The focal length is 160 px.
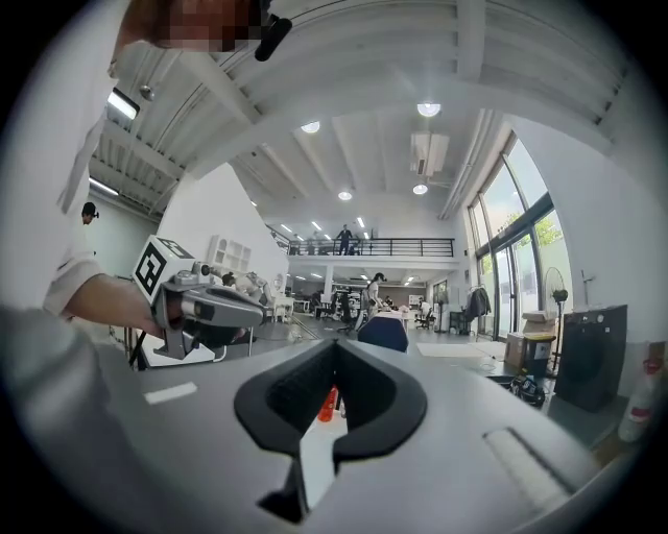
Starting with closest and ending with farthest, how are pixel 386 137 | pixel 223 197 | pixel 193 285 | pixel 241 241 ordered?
pixel 193 285, pixel 223 197, pixel 241 241, pixel 386 137

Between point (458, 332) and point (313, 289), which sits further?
point (313, 289)

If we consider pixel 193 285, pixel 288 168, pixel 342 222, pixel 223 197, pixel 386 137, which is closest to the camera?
pixel 193 285

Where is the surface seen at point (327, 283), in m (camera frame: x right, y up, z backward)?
(-0.498, -0.870, -6.745)

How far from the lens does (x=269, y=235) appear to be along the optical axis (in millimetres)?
4675

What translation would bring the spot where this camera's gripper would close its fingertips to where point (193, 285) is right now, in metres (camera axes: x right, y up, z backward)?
(-0.187, 0.023, -0.058)

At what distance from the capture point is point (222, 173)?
284.8 cm

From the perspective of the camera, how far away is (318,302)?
21.881 feet

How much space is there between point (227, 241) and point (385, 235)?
5920 millimetres

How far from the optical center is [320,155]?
216.19 inches

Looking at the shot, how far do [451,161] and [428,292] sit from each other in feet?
19.760

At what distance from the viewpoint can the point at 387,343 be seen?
124.9 centimetres

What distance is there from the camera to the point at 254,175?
20.872ft

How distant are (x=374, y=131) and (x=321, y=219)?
4650 mm

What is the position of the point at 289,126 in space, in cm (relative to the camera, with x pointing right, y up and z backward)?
(-45.1, 125.6, -114.0)

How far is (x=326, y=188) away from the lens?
280.19 inches

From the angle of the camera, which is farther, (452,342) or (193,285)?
(452,342)

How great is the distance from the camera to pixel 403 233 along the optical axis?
649.8 cm

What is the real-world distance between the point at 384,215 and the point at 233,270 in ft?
20.873

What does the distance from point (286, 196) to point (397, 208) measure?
5722mm

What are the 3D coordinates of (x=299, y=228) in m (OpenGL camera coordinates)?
(-2.203, 1.904, -8.467)

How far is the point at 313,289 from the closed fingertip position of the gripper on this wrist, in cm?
714.9

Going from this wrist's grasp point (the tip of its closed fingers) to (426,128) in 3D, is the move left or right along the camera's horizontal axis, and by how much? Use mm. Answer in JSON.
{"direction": "right", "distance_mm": 2636}

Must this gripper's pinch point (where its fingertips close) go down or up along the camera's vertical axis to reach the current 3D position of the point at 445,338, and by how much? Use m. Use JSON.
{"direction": "down", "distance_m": 2.153}

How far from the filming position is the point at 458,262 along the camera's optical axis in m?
5.188

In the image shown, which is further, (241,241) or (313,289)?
(313,289)

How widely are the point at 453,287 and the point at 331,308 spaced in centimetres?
508.7
